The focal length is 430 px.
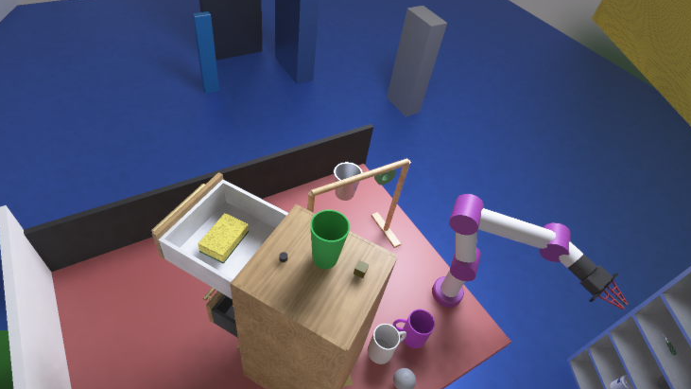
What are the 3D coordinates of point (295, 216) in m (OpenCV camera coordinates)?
(-0.111, 0.049, 0.939)

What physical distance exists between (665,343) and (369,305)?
65.60 inches

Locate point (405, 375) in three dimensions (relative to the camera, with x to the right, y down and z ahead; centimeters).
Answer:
(16.3, 49.7, 118.6)

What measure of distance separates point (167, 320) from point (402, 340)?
0.70 m

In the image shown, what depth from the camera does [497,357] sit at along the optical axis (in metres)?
2.27

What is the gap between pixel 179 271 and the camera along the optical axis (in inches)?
54.02

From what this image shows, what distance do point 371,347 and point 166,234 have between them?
66.6 centimetres

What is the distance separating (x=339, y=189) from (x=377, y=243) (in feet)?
1.13

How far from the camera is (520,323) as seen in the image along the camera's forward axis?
7.937 ft

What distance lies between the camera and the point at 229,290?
2.869 feet

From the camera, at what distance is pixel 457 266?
125.6 centimetres

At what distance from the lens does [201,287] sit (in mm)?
1346

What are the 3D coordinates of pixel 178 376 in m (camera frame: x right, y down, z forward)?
(-0.457, 0.496, 1.168)

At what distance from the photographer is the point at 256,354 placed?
40.00 inches

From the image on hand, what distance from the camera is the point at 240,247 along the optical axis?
981 millimetres

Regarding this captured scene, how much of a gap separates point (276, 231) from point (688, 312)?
5.655ft

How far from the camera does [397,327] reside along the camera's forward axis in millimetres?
1308
